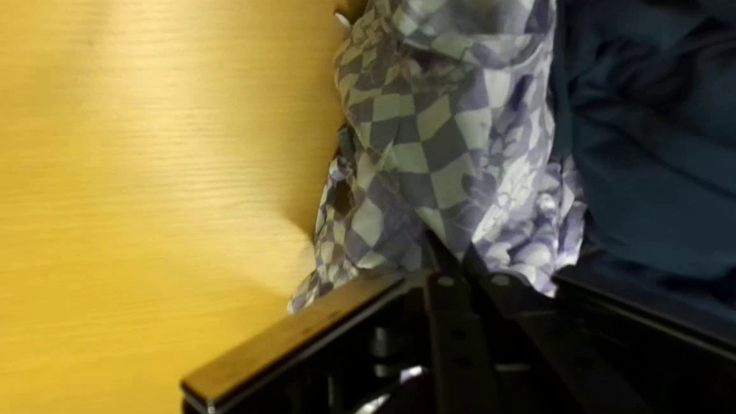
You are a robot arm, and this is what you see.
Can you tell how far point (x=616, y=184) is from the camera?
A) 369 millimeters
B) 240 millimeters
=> B) 240 millimeters
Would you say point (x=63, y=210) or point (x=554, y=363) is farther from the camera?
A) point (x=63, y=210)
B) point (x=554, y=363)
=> A) point (x=63, y=210)
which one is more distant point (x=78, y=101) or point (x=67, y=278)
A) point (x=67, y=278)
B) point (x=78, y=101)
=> A) point (x=67, y=278)
